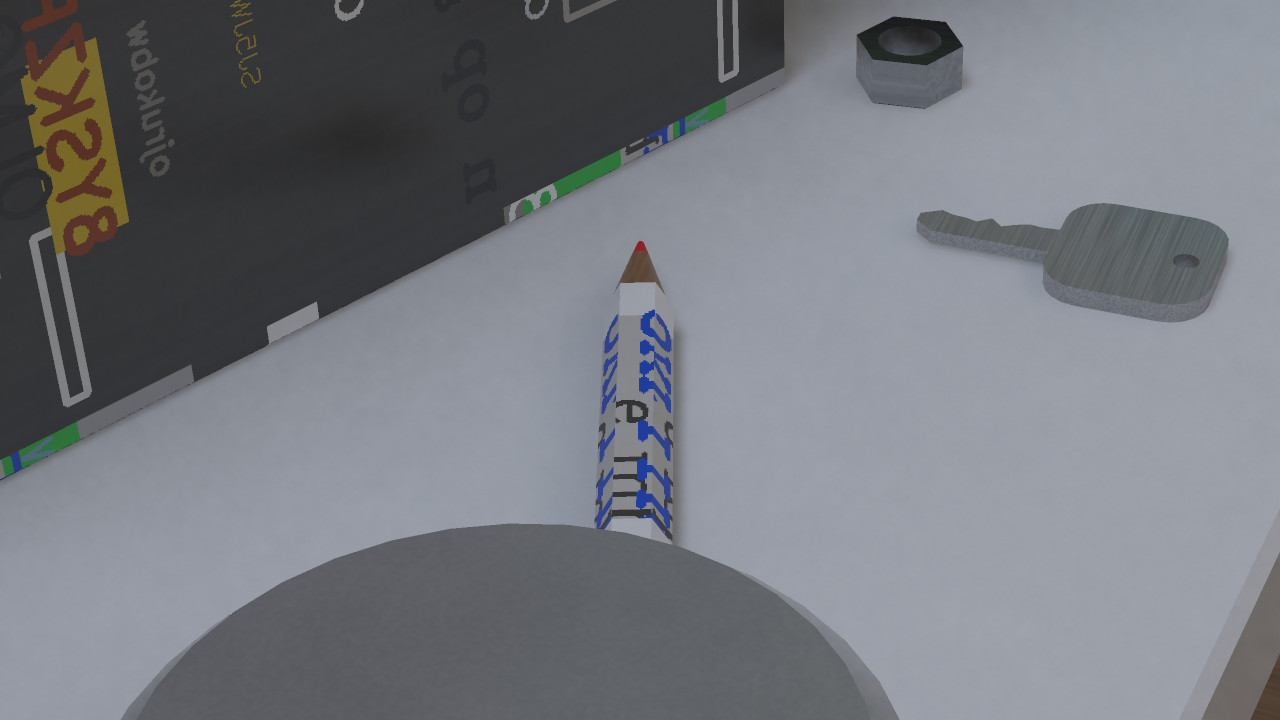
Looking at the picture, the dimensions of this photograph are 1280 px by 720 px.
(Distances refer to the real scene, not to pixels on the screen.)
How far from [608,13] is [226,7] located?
0.074m

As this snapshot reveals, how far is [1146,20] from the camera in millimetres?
454

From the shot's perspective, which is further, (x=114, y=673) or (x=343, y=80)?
(x=343, y=80)

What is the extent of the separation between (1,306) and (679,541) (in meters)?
0.097

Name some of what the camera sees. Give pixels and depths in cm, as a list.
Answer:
- key [1106,257]: 38.6 cm

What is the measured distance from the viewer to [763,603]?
0.275 meters

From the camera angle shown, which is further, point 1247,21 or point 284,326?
point 1247,21

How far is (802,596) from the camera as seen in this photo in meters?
0.329

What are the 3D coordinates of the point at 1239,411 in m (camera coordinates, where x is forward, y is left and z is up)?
(0.358, -0.084, -0.007)

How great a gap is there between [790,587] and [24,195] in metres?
0.114

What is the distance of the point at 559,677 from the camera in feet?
0.873

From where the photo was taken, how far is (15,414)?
352 millimetres

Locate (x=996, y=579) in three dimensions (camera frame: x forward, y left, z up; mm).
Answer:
(330, -46, -28)

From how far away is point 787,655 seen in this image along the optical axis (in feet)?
0.878

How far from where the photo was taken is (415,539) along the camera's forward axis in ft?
0.938

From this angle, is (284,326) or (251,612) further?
(284,326)

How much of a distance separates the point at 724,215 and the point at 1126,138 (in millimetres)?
70

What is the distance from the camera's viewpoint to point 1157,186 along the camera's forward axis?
1.339ft
